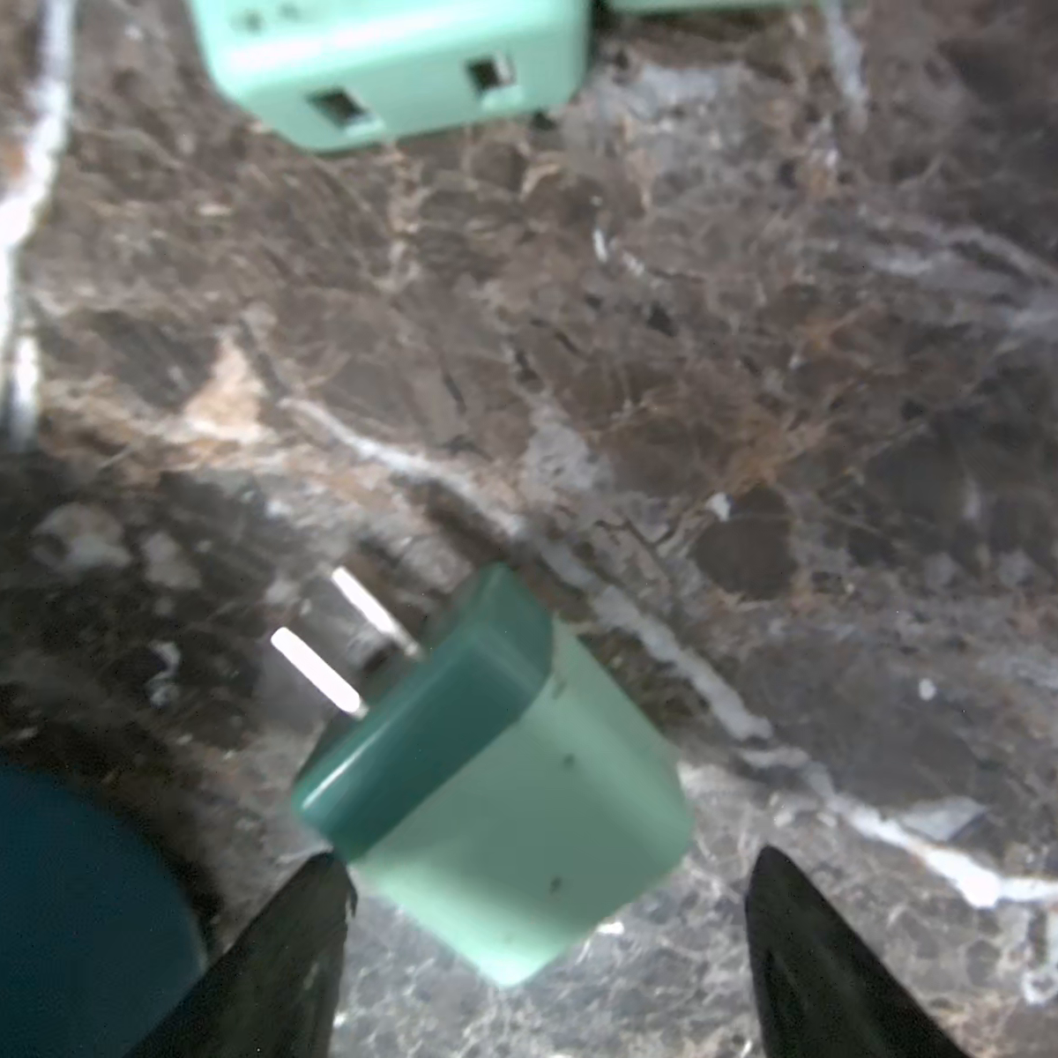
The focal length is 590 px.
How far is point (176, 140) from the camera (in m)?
0.084
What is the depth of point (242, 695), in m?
0.107
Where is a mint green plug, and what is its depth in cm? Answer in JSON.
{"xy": [347, 71], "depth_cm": 6.1}
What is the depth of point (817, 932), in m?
0.076
